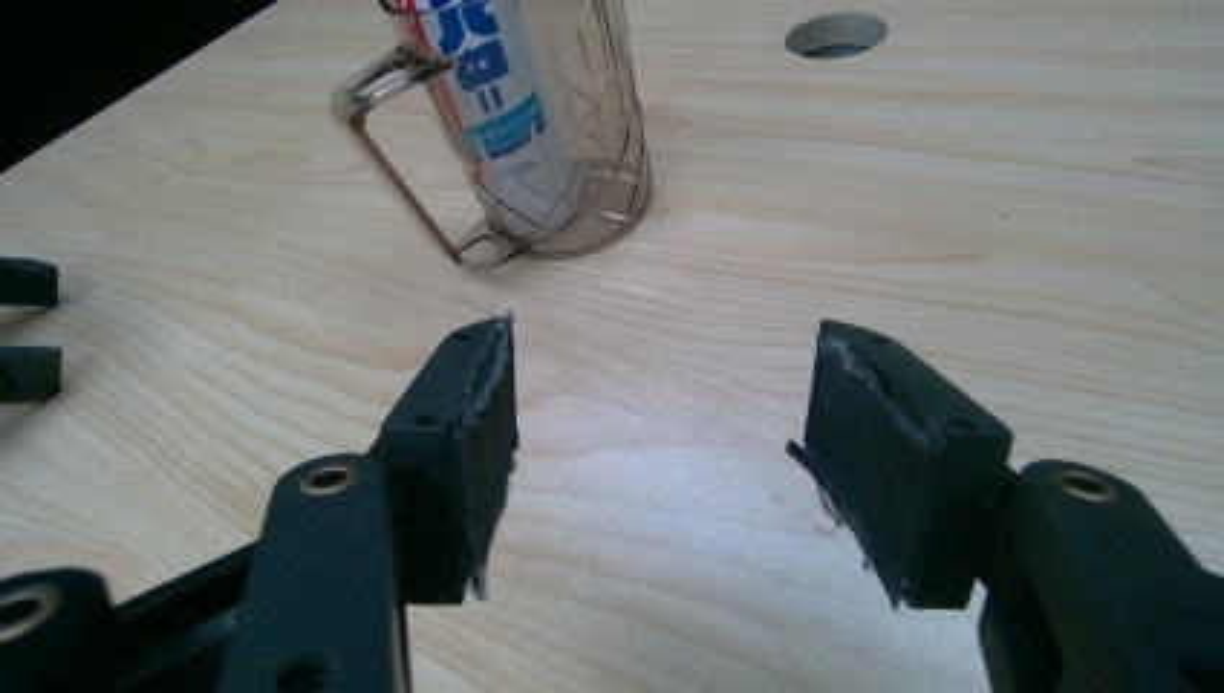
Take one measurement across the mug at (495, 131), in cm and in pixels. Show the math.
True size ≈ 10.1 cm
Opposite edges: (347, 131), (642, 131)
Apparent size = 642 − 347 = 295 px
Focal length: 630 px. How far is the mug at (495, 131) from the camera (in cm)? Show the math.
Distance from the camera = focal length × true size / apparent size = 630 × 10.1 / 295 = 21.6 cm
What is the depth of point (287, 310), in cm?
27.2
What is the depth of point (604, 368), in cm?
21.0
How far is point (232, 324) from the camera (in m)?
0.275
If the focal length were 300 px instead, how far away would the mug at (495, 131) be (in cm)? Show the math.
Distance from the camera = focal length × true size / apparent size = 300 × 10.1 / 295 = 10.3 cm
